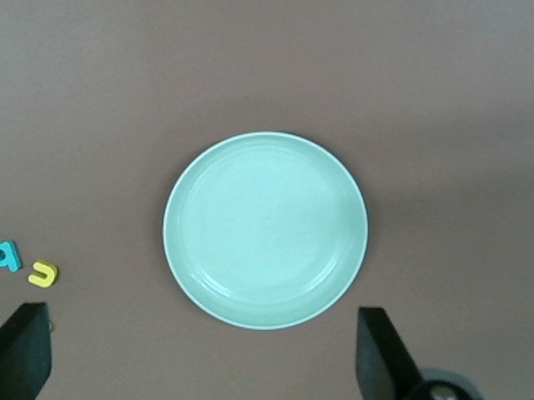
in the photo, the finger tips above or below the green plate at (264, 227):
below
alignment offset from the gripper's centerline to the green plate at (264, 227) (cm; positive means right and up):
(3.6, -8.3)
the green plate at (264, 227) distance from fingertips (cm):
37.0
